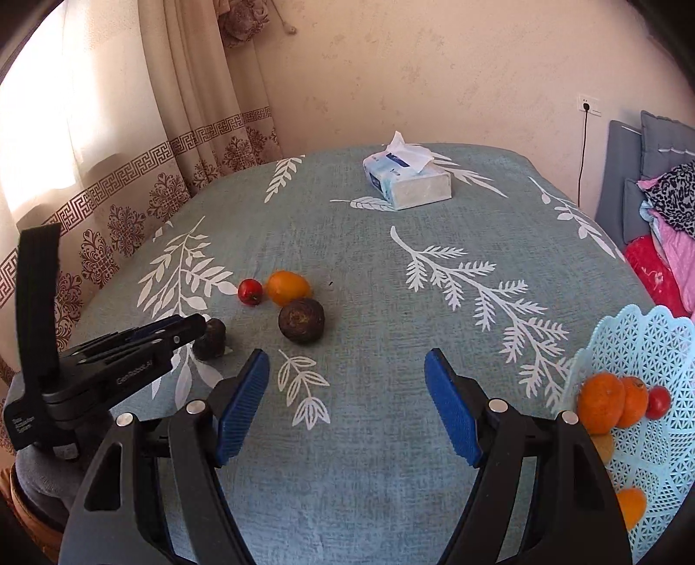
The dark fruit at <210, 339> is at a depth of 21 cm.
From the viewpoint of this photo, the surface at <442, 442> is 14 cm away.
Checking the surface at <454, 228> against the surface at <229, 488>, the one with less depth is the surface at <229, 488>.
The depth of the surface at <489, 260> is 25 cm.
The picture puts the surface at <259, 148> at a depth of 104 cm.
